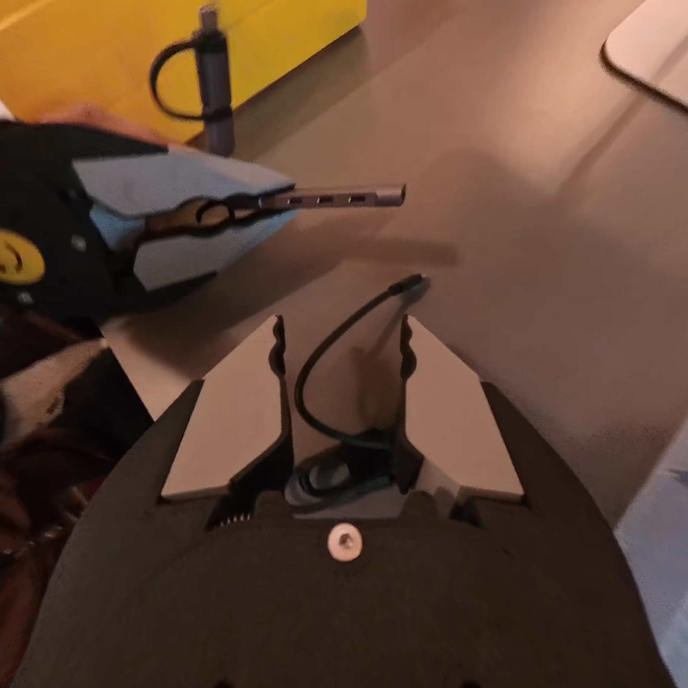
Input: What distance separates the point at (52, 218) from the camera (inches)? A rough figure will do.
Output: It's about 5 in away.
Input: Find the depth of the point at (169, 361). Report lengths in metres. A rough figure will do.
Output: Approximately 0.21 m.
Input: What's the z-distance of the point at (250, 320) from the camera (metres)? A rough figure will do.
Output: About 0.21 m.
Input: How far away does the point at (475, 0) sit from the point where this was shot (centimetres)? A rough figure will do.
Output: Estimated at 26 cm.
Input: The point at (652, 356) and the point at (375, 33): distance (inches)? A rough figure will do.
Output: About 14 in, straight-line.
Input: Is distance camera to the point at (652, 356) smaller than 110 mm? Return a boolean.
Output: false
